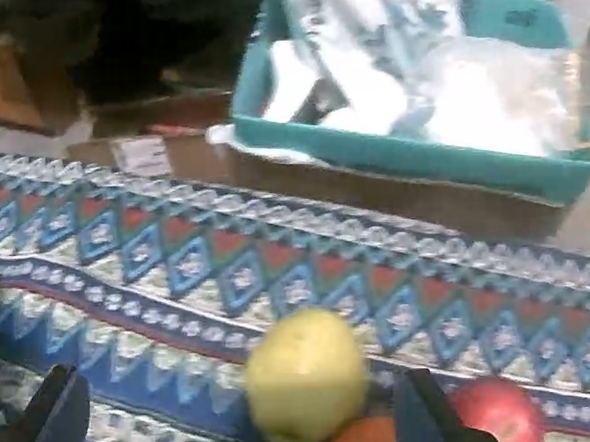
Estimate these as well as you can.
The nearer to the camera, of the large green-yellow pear-shaped fruit at 303,379 and the teal box at 492,10, is the large green-yellow pear-shaped fruit.
The breadth of the large green-yellow pear-shaped fruit at 303,379 is about 6.8 centimeters.
